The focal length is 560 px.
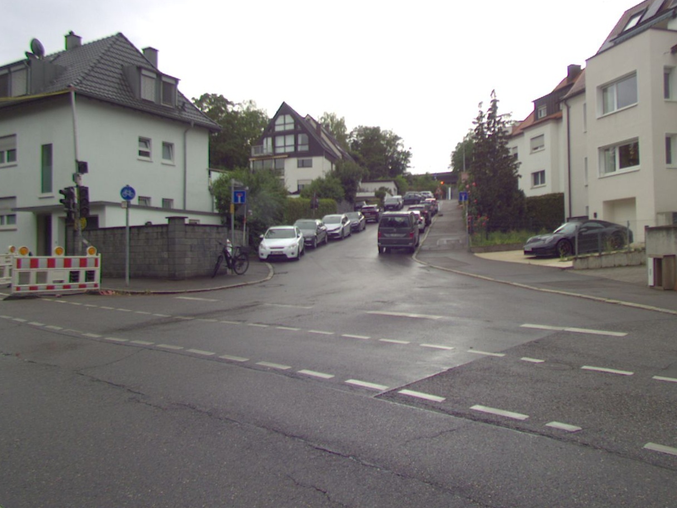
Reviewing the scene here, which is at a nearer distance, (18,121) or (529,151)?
(18,121)

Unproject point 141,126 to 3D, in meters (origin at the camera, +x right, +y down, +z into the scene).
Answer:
(-9.68, -6.13, 27.64)

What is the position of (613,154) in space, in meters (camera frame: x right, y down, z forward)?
(14.49, -5.08, 28.31)

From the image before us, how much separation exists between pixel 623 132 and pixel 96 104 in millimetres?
24676

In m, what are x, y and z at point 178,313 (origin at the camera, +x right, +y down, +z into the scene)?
(-3.23, 1.17, 11.47)

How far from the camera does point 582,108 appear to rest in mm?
30784

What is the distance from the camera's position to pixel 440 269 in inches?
804

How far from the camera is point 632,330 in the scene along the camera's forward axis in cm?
783

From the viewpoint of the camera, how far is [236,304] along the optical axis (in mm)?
12693

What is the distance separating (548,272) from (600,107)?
14.5m

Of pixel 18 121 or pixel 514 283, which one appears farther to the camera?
pixel 18 121

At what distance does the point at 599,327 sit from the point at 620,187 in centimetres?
2093

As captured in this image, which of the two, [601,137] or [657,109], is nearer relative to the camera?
[657,109]

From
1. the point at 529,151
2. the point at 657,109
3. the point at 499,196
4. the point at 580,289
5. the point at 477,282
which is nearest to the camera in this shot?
the point at 580,289

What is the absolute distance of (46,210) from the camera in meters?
24.0

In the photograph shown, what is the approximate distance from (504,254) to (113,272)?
53.5ft

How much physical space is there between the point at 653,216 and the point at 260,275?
17449mm

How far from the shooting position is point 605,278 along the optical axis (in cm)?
1529

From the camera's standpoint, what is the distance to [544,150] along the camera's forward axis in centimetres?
4346

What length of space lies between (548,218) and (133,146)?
78.5ft

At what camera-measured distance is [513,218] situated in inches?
1187

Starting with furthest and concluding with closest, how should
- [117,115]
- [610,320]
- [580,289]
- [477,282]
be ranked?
[117,115]
[477,282]
[580,289]
[610,320]

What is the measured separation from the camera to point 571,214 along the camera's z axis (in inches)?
1261
